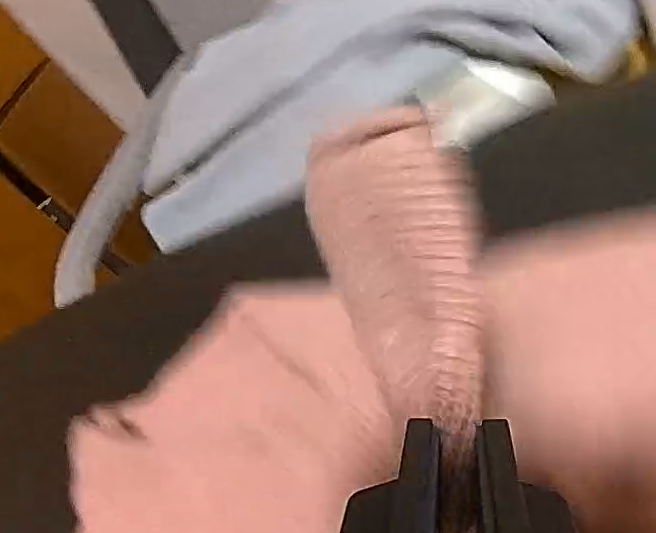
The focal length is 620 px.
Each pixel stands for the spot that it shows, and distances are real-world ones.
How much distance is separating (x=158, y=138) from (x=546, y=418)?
757 mm

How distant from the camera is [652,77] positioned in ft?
0.87

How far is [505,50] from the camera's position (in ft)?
1.81

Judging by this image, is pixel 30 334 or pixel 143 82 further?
pixel 143 82

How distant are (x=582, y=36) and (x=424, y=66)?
0.16m

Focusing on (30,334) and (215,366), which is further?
(30,334)

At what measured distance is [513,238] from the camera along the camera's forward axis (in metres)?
0.26

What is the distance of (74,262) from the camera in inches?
28.82

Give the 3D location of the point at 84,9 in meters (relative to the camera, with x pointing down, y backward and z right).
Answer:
(-0.565, -1.233, -0.571)

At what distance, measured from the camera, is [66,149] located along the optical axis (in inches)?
51.65

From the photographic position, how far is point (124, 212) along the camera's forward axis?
803mm

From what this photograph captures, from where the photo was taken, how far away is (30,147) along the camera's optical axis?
48.57 inches

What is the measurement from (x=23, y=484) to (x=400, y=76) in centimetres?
49.9

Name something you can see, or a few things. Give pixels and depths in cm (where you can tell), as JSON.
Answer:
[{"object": "pale blue garment", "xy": [392, 21], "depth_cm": 58.8}, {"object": "sleeve", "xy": [411, 252]}]

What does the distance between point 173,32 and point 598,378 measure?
96.3 centimetres

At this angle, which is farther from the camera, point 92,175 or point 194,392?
point 92,175

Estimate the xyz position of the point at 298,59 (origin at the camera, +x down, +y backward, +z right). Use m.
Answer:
(-0.226, -0.655, -0.038)

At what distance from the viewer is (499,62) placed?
22.27 inches
